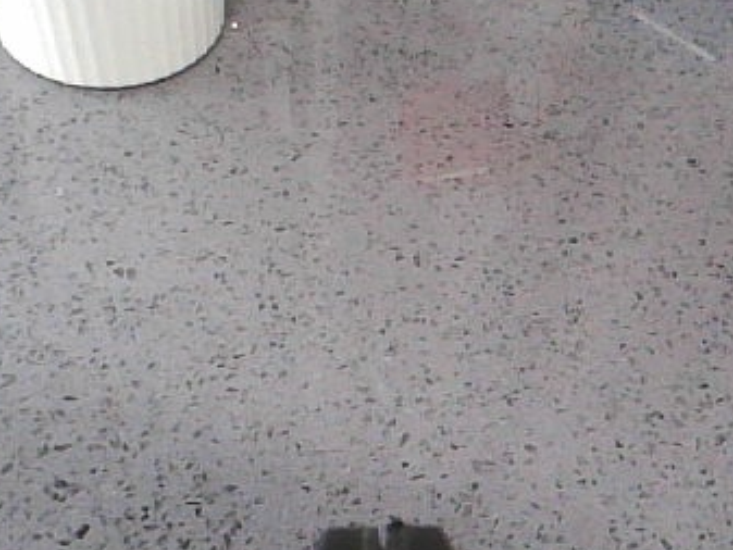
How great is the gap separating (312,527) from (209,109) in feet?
0.51

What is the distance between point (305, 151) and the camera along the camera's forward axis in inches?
13.43

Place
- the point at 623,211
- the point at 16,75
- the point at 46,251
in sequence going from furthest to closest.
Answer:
the point at 16,75 > the point at 623,211 > the point at 46,251

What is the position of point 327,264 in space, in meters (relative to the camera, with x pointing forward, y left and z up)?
(0.311, 0.011, 0.003)

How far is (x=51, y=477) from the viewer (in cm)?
26.0

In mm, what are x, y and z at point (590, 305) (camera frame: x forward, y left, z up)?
(304, -64, -9)

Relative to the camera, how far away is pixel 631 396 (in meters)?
0.28

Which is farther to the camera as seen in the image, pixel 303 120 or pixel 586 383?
pixel 303 120

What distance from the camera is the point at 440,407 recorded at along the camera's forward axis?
0.914 ft

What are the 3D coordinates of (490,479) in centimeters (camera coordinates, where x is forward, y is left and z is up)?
(26.5, -3.1, -5.1)

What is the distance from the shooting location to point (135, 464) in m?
0.26

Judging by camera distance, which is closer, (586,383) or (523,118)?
(586,383)

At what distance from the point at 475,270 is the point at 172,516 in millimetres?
113

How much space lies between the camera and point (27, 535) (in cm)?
25.0

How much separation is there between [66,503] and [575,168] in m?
0.19

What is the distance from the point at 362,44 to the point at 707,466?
18.9cm

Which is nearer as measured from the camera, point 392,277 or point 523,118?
point 392,277

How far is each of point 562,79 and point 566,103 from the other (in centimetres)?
1.3

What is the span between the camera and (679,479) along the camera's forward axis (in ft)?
0.88

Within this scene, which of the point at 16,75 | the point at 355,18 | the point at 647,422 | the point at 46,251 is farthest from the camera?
the point at 355,18

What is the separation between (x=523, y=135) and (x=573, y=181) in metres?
0.03

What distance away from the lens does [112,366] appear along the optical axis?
11.13 inches

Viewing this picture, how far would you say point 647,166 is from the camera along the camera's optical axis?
34.5 cm
